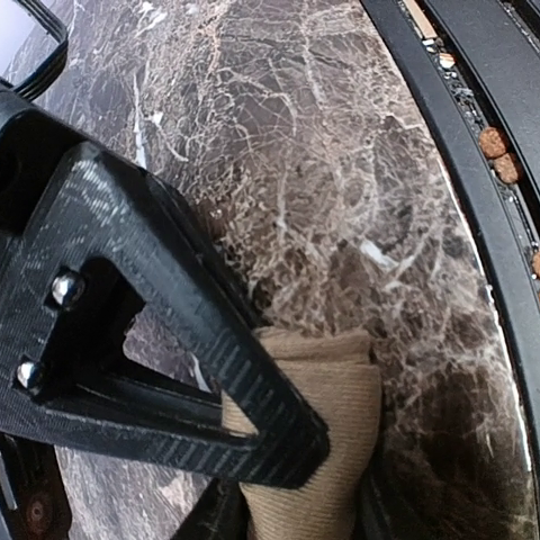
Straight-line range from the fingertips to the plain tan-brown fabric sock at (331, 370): 35 millimetres.
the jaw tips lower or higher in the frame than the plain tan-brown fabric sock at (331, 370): Lower.
